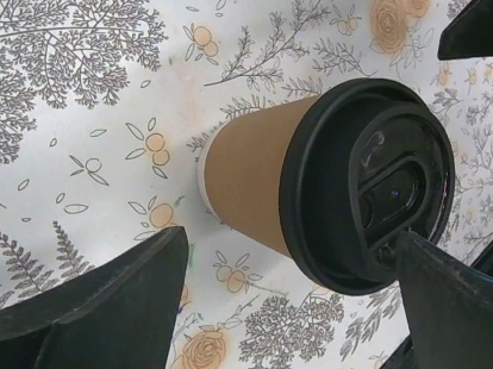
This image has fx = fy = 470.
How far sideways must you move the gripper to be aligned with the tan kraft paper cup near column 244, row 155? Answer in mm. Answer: Left by 20 mm
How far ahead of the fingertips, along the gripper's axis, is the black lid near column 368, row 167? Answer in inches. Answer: 1.2 in
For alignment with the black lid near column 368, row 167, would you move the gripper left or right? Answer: Right
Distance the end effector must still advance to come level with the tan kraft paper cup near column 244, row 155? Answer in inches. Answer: 2.2 in
